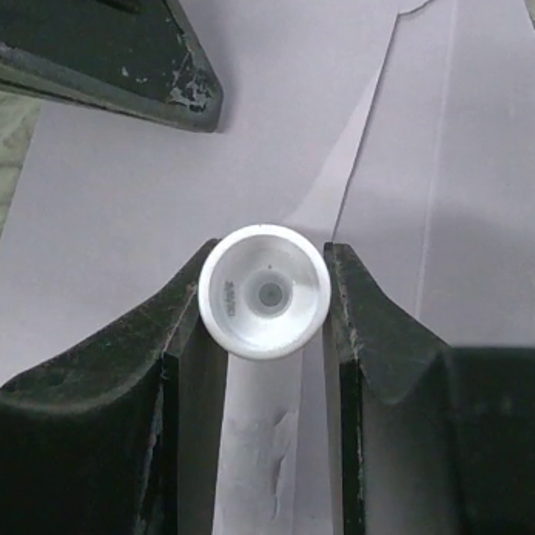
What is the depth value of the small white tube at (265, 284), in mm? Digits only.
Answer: 121
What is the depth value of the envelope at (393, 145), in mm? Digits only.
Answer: 187
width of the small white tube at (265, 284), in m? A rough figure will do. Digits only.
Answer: 0.02
